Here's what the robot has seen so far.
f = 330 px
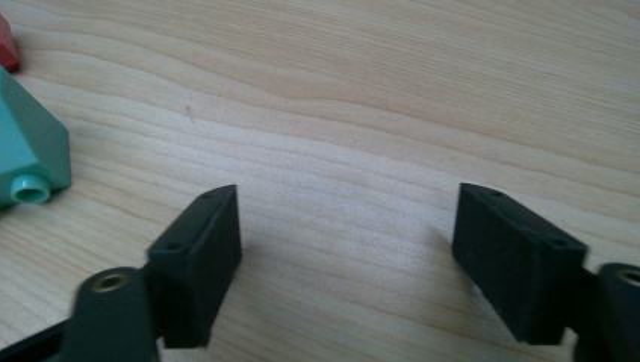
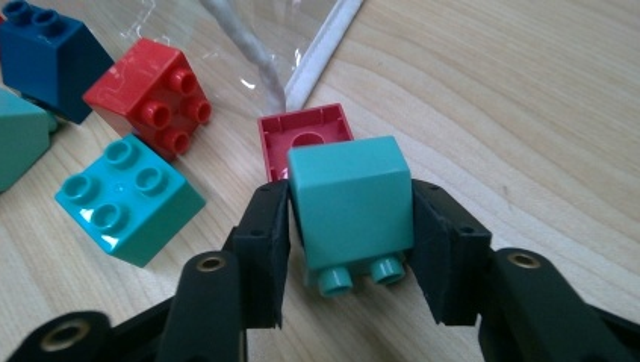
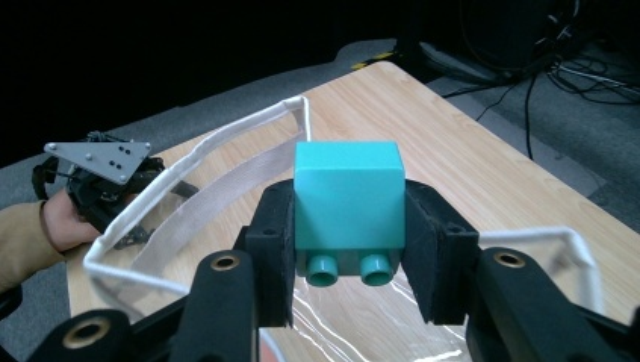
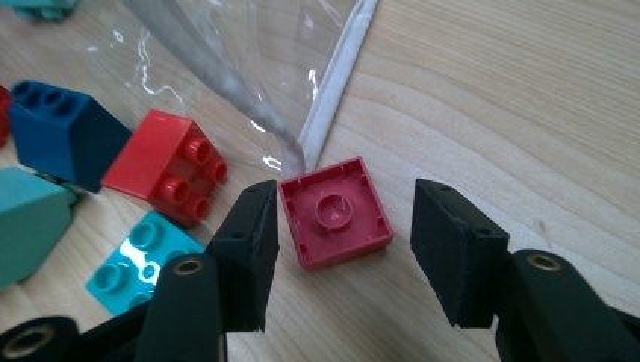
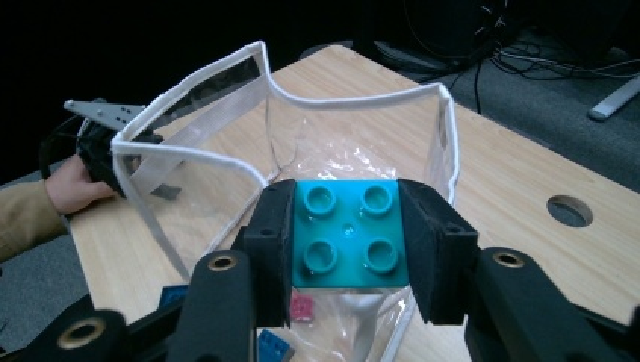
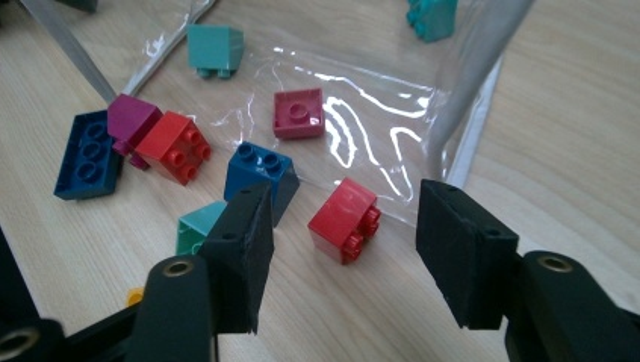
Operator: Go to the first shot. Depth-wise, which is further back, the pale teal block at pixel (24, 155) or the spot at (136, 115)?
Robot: The spot at (136, 115), by depth.
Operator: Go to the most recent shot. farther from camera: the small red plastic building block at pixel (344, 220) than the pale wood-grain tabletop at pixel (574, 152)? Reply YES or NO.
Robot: NO.
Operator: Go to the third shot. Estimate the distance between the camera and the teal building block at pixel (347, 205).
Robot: 9.5 cm from the camera.
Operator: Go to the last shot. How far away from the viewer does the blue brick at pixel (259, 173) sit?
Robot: Close to 17.2 cm.
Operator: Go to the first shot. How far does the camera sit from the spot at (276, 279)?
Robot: About 10.0 cm.
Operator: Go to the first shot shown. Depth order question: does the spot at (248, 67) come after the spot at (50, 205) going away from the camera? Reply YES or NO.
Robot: YES.
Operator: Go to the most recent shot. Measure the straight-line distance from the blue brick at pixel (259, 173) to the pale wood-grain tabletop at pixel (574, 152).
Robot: ~18.1 cm
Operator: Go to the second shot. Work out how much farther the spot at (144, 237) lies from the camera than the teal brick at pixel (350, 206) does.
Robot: About 2.4 cm further away.
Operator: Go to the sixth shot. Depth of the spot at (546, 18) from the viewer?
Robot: I'd estimate 24.4 cm.
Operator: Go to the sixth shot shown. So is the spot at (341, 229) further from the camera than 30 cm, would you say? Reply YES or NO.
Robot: NO.
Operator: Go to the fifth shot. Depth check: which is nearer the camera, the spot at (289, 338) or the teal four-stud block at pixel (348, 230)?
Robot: The teal four-stud block at pixel (348, 230).
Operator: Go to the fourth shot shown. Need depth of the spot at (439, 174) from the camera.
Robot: Depth: 12.7 cm.
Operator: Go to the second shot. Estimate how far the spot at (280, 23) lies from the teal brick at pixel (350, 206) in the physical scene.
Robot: Somewhere around 12.3 cm.
